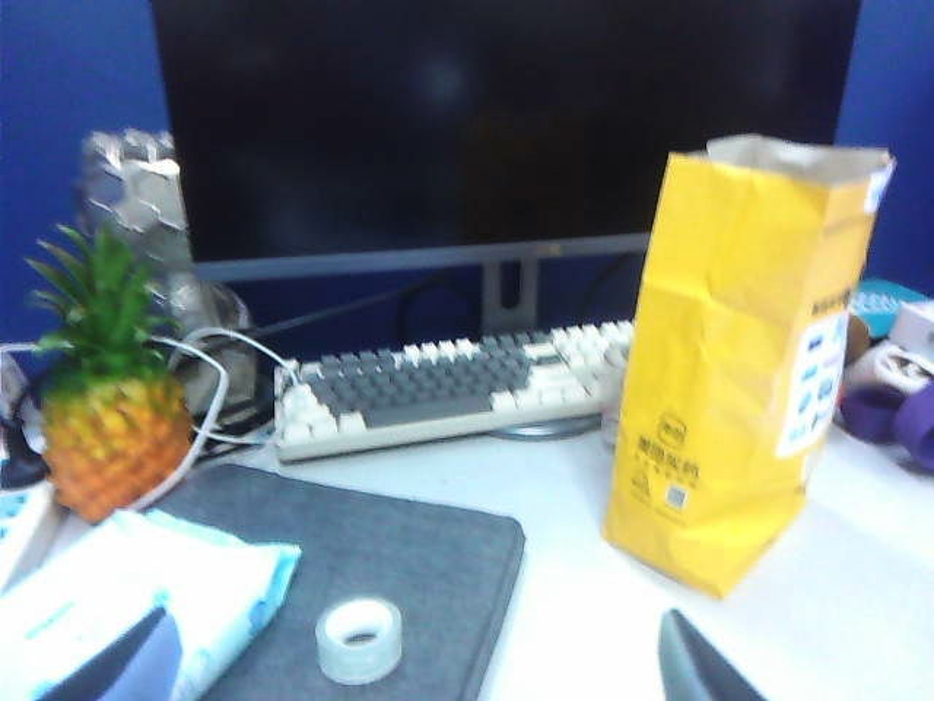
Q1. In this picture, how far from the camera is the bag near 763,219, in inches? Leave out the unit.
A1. 13.6

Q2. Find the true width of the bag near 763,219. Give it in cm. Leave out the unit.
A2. 12.8

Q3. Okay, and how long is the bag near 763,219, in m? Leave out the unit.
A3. 0.306

